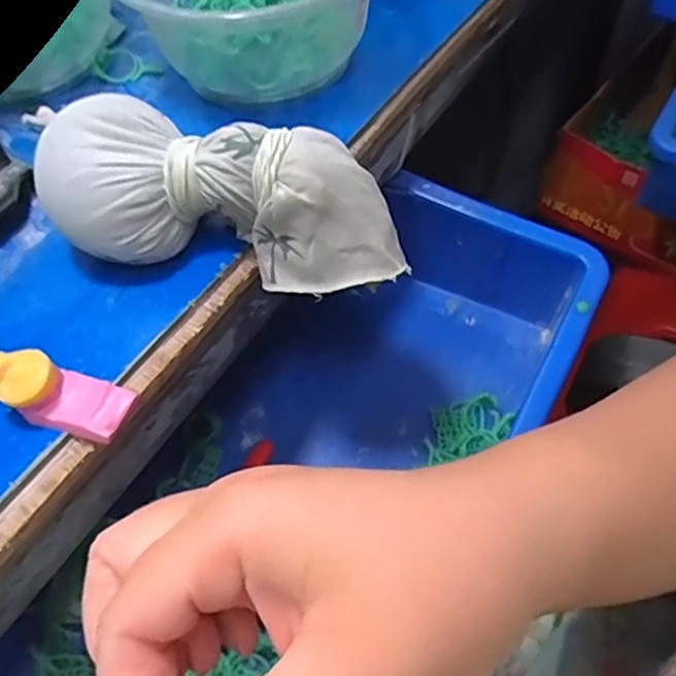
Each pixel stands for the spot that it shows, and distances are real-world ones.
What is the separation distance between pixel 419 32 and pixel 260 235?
0.596 feet

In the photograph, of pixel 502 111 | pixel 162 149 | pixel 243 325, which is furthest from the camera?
pixel 502 111

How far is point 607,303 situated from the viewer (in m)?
0.67

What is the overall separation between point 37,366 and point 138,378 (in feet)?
0.11

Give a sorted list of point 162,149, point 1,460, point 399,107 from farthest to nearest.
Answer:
point 399,107 > point 162,149 > point 1,460

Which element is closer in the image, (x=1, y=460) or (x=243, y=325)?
(x=1, y=460)

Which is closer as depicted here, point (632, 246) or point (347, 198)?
point (347, 198)

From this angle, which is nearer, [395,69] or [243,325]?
[243,325]

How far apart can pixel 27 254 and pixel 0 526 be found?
0.12m

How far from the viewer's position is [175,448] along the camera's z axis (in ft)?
1.14

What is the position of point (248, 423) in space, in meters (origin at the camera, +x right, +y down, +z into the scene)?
(-0.053, 0.050, 0.369)

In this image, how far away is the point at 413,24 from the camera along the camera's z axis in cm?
35.4

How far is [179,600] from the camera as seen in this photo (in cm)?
14.1

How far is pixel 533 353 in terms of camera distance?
393mm

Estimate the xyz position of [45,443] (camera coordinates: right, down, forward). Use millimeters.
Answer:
(-101, 37, 217)

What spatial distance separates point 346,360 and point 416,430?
0.197 feet

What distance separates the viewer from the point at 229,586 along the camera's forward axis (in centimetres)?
14.2

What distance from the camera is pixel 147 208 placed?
235 millimetres

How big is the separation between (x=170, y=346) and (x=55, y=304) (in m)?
0.05

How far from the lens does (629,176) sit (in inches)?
21.89

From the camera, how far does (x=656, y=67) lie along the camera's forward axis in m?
0.70

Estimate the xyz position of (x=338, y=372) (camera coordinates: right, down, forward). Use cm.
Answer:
(0.0, 2.1, 38.2)

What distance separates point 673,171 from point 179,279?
38.4cm
